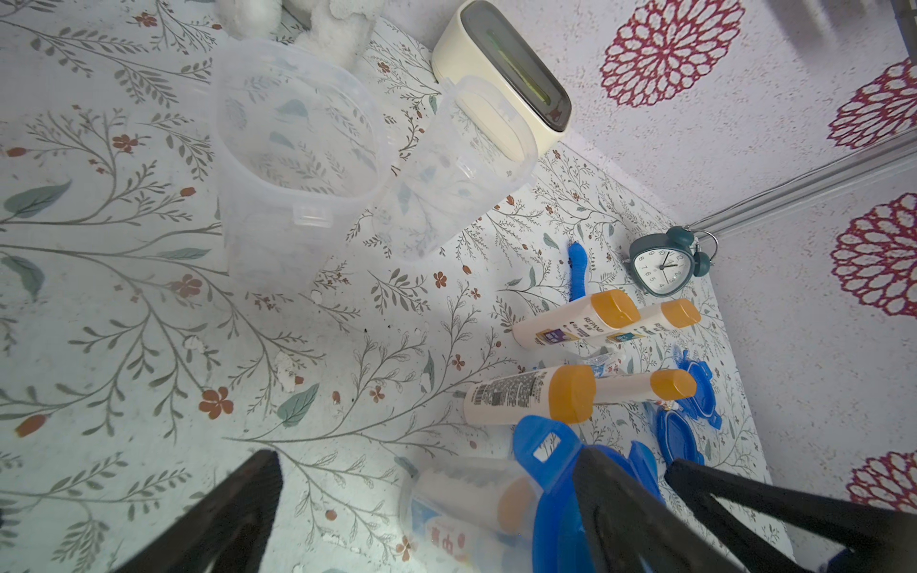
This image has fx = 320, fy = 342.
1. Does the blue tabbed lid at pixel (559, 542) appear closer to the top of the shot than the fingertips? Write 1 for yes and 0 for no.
0.
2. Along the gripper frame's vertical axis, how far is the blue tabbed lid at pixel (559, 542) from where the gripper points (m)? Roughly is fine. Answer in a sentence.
To line the gripper up with the blue tabbed lid at pixel (559, 542) in its own frame, it must move 0.06 m down.
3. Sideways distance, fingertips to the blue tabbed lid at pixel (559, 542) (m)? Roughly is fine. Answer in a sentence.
With respect to the gripper tips, the lateral displacement of the blue tabbed lid at pixel (559, 542) is 0.05 m right.
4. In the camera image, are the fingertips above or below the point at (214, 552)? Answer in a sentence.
In the camera image, the fingertips are above the point at (214, 552).
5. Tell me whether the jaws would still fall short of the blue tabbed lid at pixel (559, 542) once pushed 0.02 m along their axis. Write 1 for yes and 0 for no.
0
